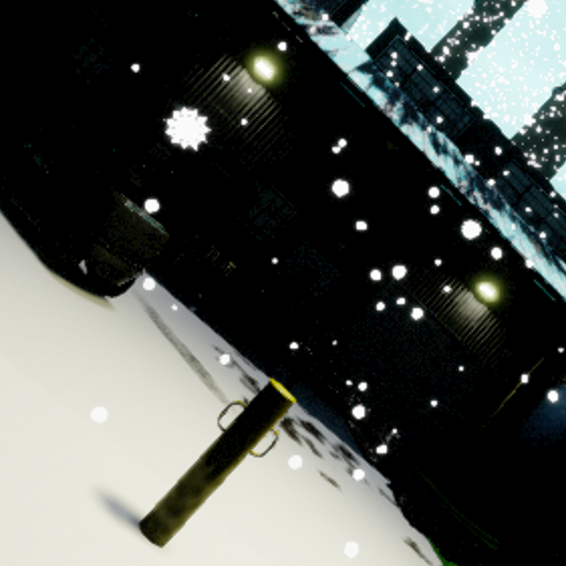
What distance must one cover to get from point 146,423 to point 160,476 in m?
0.88

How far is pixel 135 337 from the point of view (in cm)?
843

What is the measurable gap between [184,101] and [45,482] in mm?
16262

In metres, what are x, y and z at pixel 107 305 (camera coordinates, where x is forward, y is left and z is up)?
(8.76, 2.15, -0.28)

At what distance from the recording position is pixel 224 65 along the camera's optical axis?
18774mm

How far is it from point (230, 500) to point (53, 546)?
2.84 m

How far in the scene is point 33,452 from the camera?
3.97 m

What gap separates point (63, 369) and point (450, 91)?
19686 millimetres

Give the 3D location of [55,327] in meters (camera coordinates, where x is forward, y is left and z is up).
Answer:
(6.58, 2.09, -0.42)

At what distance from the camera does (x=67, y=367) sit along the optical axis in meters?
5.92

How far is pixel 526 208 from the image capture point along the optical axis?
68.1ft

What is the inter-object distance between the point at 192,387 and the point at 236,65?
1284 cm

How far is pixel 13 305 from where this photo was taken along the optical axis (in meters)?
6.26

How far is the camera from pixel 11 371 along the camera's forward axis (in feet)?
15.3

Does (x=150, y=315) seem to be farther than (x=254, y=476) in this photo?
Yes

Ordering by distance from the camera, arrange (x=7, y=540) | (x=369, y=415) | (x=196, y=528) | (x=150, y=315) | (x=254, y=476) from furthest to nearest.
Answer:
(x=369, y=415) > (x=150, y=315) > (x=254, y=476) > (x=196, y=528) > (x=7, y=540)

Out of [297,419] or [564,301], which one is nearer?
[297,419]

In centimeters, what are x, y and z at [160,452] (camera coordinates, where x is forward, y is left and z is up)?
(578, 99, -145)

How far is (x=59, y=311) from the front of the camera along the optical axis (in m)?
7.07

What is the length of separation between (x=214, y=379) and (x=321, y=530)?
3100 millimetres

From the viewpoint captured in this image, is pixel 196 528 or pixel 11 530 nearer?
pixel 11 530

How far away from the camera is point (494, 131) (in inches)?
881

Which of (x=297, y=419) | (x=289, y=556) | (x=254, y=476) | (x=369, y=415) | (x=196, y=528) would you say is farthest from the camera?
(x=369, y=415)
